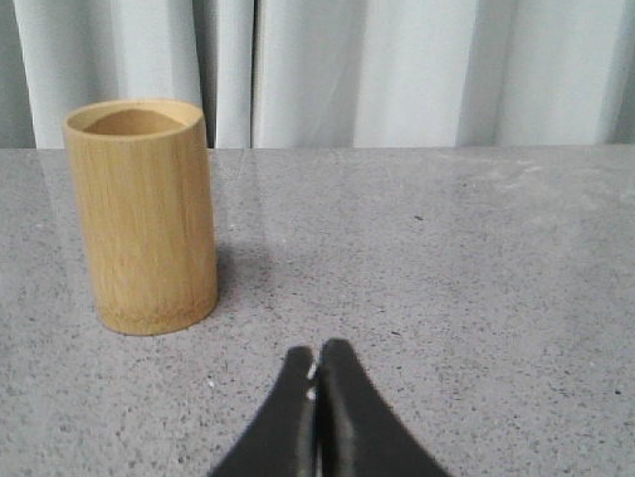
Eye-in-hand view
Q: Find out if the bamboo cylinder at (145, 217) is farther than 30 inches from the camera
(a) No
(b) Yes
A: a
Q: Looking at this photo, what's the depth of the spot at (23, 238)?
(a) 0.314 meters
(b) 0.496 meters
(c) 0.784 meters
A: b
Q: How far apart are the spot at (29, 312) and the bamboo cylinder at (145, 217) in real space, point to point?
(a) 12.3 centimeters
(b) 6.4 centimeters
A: a
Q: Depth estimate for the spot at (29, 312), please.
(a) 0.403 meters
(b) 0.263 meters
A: a
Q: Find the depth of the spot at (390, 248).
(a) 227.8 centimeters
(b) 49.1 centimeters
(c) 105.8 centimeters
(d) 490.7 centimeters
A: b
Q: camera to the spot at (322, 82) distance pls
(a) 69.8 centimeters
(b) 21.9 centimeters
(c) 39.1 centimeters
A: a
